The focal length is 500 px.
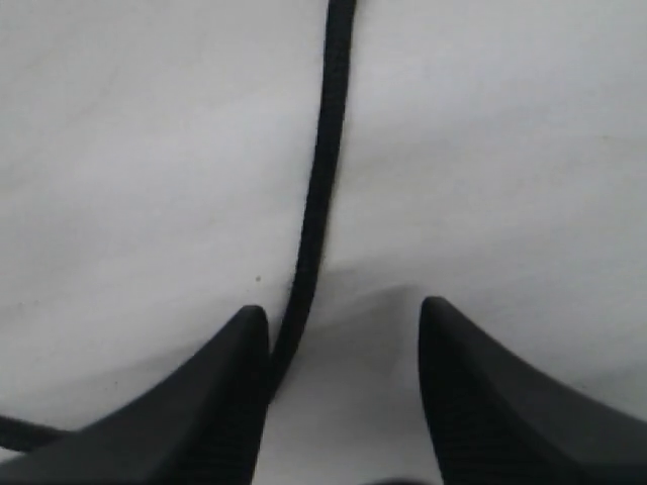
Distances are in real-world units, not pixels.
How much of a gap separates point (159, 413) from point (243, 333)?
3.1 cm

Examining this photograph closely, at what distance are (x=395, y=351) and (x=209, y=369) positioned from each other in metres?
0.07

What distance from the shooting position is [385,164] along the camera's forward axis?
0.452ft

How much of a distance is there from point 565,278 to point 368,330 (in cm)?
5.5

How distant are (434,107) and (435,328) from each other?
0.06 metres

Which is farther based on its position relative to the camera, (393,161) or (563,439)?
(393,161)

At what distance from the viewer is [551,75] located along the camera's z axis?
131 millimetres

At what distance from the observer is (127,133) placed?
0.475 feet

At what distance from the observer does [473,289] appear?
13.8 cm

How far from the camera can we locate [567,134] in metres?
0.13

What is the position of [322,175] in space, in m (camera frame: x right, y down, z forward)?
(0.000, -0.013, 0.139)

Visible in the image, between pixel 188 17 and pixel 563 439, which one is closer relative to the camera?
pixel 563 439

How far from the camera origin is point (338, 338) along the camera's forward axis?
0.14 metres

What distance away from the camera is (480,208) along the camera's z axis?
0.14 meters

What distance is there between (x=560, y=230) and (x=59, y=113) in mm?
145

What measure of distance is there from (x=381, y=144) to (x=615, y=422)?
0.09 meters

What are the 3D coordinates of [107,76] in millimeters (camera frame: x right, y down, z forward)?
(-62, -42, 144)

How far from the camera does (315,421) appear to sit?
145mm

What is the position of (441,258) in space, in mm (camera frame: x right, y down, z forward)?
(33, 10, 138)

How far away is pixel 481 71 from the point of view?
133 mm
